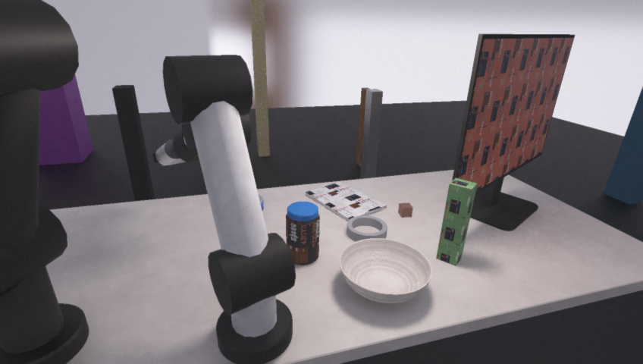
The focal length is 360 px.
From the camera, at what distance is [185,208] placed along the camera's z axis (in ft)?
3.283

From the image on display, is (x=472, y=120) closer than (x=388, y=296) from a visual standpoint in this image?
No

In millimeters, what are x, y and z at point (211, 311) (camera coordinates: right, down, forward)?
(-197, 232, 648)

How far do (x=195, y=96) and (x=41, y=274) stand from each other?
13.40 inches

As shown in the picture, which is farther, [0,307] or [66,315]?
[66,315]

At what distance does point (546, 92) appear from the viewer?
102.3 centimetres

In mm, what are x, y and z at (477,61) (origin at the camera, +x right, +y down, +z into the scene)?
(297, -229, 686)

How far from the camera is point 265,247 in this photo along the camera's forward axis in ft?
1.736

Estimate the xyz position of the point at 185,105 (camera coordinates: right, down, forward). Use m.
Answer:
(-0.181, -0.101, 0.479)

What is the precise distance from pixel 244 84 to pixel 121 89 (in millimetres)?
1937

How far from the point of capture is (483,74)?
0.718 metres

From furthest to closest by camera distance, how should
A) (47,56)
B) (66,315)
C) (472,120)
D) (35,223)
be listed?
(472,120), (66,315), (35,223), (47,56)

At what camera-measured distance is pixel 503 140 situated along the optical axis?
905 millimetres

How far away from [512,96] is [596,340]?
1204 mm

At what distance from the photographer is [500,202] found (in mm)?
1057

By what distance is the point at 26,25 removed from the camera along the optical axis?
359 mm

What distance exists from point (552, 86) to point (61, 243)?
4.022 feet

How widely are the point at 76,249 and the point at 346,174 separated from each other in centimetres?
231.2

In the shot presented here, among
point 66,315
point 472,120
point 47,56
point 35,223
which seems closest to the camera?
point 47,56

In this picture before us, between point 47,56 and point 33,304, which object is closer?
point 47,56

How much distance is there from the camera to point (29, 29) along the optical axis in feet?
1.187

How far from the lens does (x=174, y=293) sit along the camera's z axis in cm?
68.9

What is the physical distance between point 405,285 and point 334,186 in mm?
475
